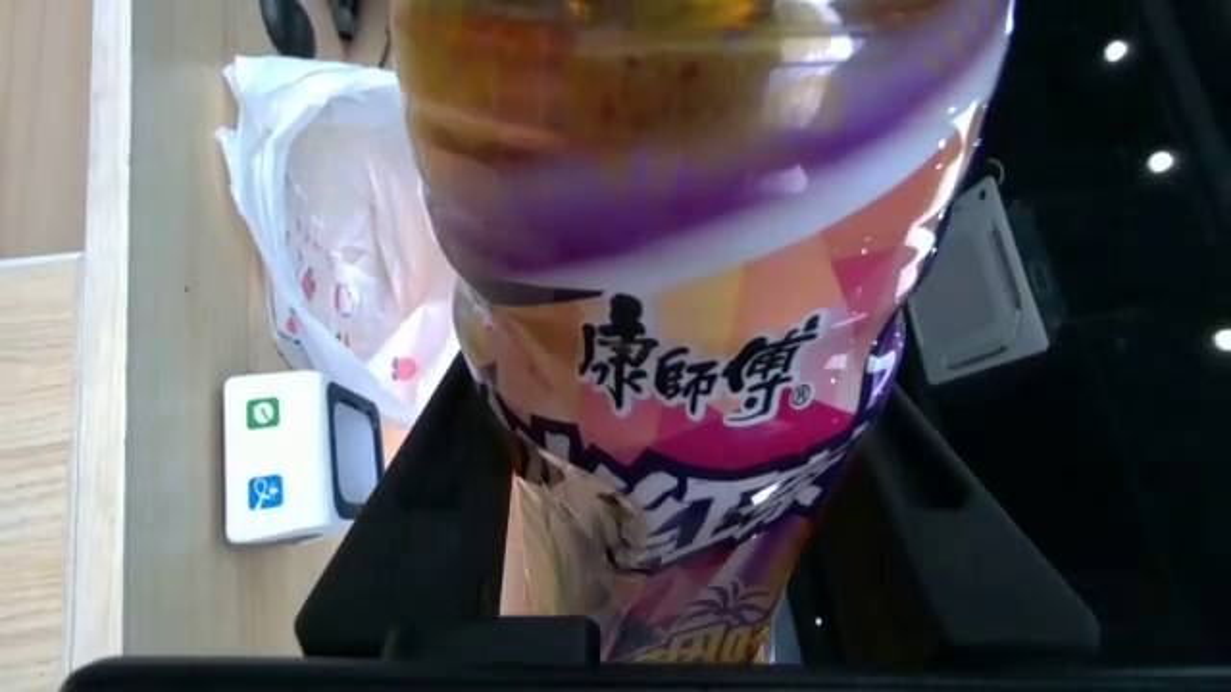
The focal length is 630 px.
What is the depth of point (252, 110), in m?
0.432
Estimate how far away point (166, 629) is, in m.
0.286
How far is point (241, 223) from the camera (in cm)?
44.0
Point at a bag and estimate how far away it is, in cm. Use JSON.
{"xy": [327, 185], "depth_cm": 63.4}
